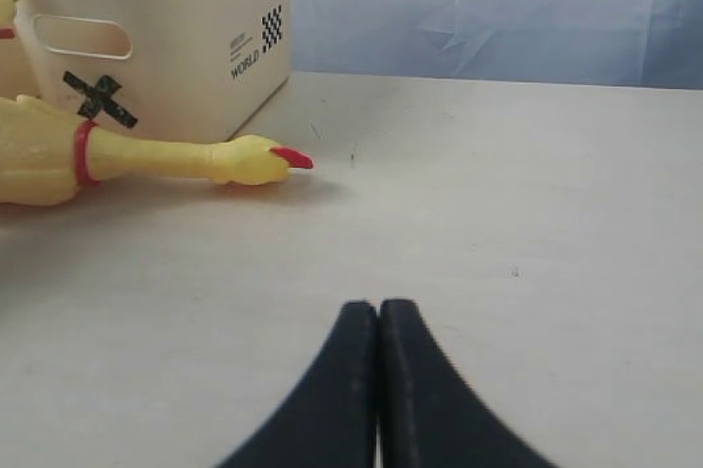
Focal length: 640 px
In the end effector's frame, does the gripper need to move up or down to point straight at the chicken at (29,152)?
down
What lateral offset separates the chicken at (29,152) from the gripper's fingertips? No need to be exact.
left: 24 cm
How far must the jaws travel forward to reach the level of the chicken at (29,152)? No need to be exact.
33 cm
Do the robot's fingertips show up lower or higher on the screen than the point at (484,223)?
lower
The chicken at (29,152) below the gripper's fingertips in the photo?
no
